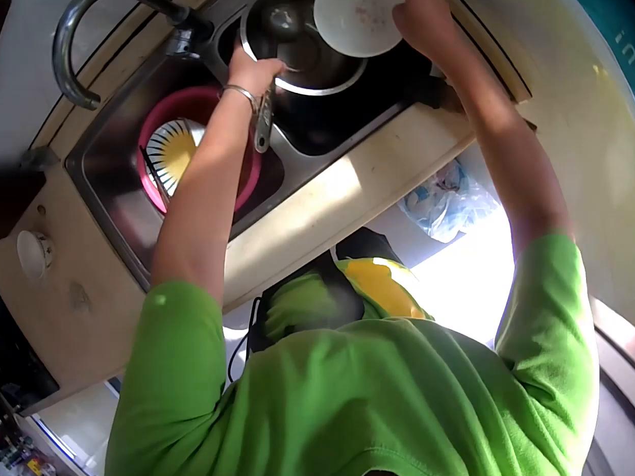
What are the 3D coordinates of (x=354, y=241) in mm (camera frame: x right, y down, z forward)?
(116, 13, 992)

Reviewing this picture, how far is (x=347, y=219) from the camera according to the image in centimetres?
48.4

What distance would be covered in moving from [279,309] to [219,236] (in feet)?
0.682

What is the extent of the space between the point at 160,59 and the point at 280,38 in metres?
0.240

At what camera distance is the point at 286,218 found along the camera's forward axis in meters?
0.490

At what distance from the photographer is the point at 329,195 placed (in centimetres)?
47.7

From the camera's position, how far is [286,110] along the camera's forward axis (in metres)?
0.614

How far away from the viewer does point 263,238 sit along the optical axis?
1.629ft

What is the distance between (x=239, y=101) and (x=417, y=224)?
780mm

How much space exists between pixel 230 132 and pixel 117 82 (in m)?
0.353

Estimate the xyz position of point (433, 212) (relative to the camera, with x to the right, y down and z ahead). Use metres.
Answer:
(0.370, -0.075, 0.949)

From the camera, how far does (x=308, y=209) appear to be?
48.6cm

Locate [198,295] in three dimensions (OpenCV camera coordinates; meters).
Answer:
(-0.092, 0.047, 0.234)

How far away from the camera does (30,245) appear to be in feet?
1.575

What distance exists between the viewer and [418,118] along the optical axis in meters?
0.434

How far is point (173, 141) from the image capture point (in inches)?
25.13
